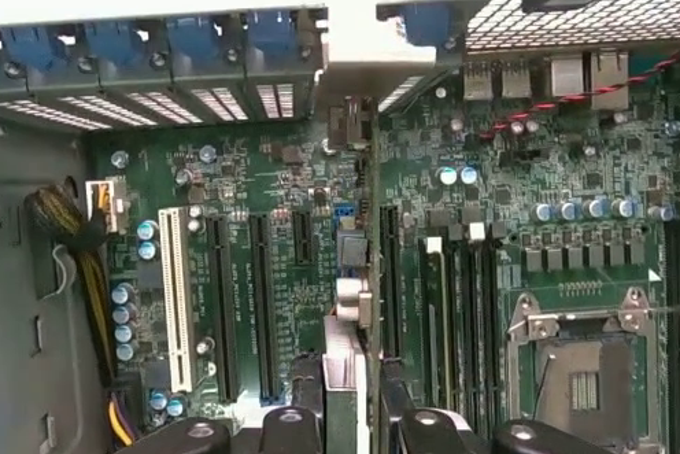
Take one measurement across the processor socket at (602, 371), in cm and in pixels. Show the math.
Physical size ≈ 7.7 cm
Edges: (507, 371), (656, 371)
Apparent size = 656 − 507 = 149 px
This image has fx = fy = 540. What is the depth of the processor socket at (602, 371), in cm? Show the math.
Depth = focal length × physical size / apparent size = 540 × 7.7 / 149 = 27.9 cm
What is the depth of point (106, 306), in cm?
25.4
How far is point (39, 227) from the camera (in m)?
0.210
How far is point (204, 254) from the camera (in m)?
0.261
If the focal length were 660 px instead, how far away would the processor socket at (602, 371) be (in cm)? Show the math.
Depth = focal length × physical size / apparent size = 660 × 7.7 / 149 = 34.1 cm
